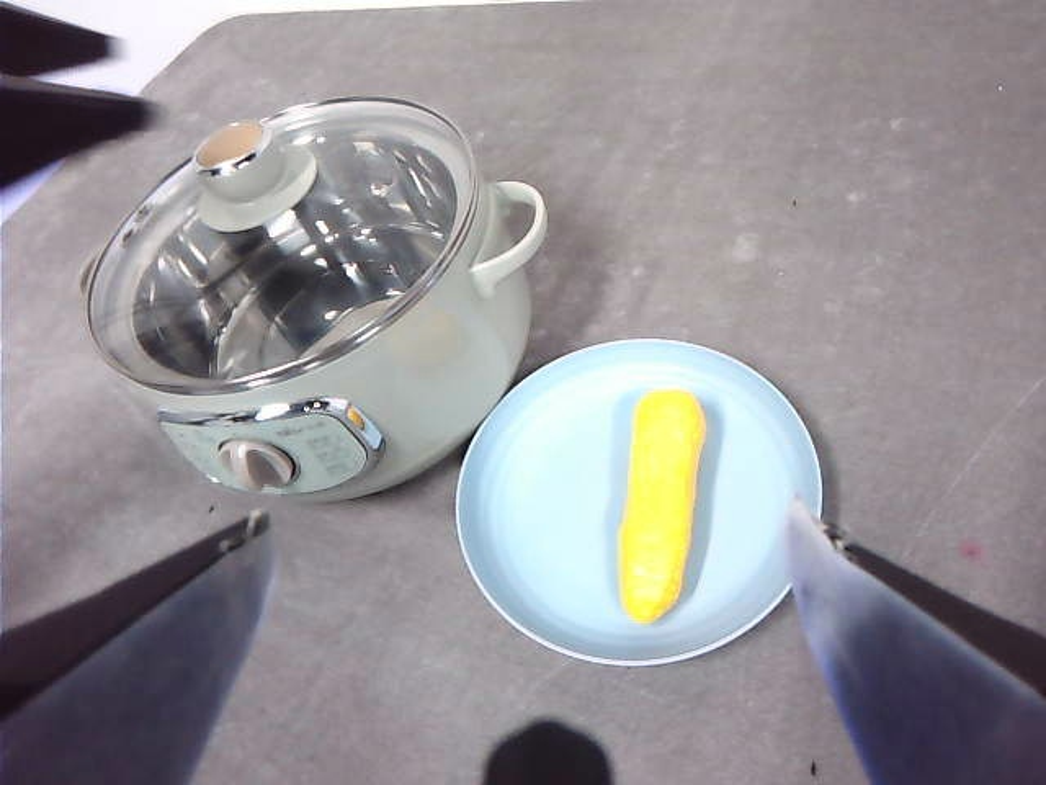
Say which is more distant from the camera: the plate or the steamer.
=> plate
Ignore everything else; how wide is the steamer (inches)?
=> 9.3
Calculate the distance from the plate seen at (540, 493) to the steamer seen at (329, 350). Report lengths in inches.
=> 6.0
